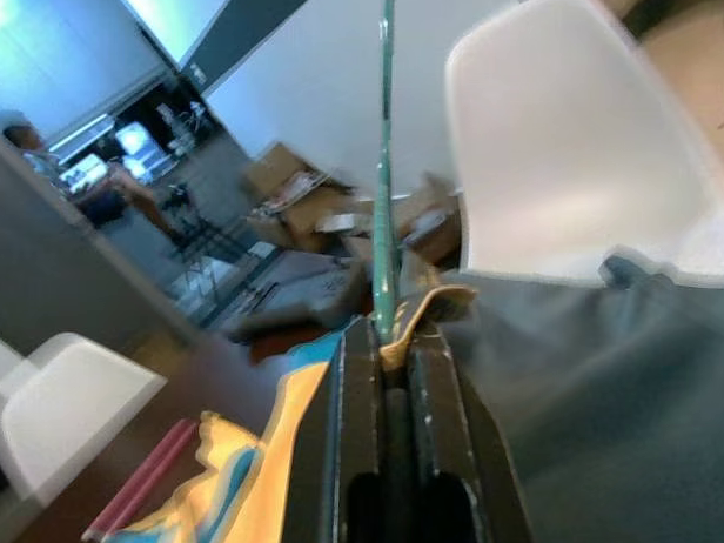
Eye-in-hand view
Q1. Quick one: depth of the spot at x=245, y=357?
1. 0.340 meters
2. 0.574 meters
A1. 2. 0.574 meters

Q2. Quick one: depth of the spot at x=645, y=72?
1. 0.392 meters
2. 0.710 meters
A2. 2. 0.710 meters

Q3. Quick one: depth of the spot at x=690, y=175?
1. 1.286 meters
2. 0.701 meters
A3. 2. 0.701 meters

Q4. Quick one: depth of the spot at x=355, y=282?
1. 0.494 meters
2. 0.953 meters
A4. 1. 0.494 meters

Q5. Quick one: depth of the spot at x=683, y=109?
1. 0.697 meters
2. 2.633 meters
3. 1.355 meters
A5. 1. 0.697 meters

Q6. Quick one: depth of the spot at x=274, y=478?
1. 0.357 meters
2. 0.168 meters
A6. 1. 0.357 meters

